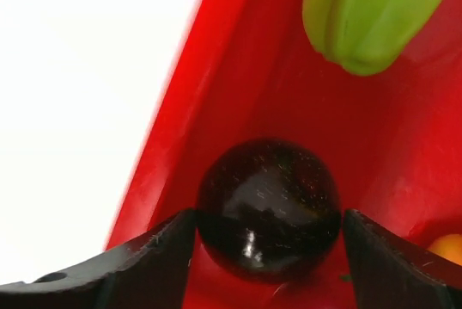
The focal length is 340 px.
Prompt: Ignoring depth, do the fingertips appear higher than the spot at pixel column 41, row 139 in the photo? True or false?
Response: False.

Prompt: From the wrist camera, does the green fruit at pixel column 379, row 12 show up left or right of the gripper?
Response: Right, I think.

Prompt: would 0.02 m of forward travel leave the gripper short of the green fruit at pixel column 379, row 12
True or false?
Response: True

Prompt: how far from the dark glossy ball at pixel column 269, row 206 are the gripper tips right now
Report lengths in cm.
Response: The dark glossy ball at pixel column 269, row 206 is 1.2 cm away.

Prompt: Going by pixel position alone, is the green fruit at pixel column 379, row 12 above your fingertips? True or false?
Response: True.

